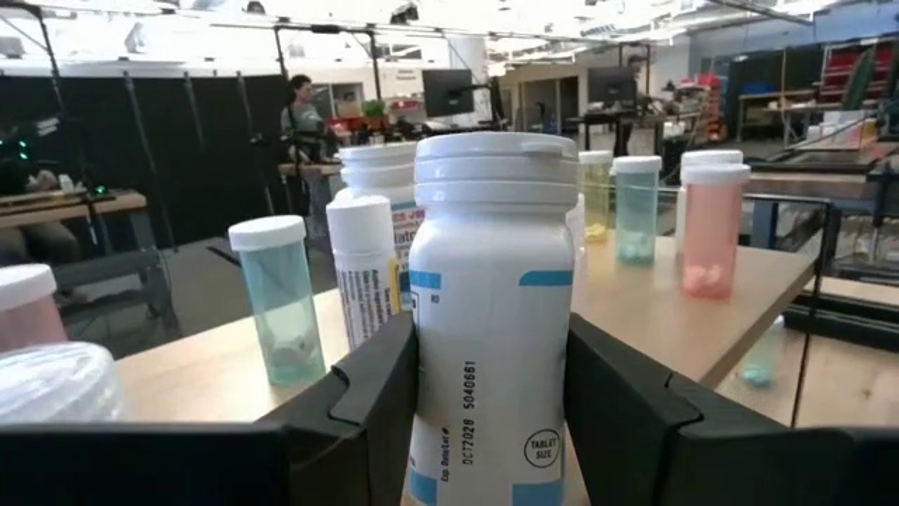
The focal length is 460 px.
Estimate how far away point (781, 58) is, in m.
4.597
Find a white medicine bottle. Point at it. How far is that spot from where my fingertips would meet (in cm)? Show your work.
Where the fingertips would meet: at (494, 336), depth ~ 11.0 cm
White medicine bottle: at (490, 302), depth ~ 8.7 cm
Ahead = object depth - fingertip depth = 8.7 - 11.0 = -2.3 cm
Right of the fingertips ~ -0.3 cm
Down from the fingertips ~ -1.0 cm
Distance = sqrt(ahead**2 + right**2 + down**2) = sqrt((-2.3)**2 + (-0.3)**2 + (-1.0)**2) = 2.5 cm
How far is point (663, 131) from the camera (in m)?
5.215
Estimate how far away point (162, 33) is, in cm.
338.9
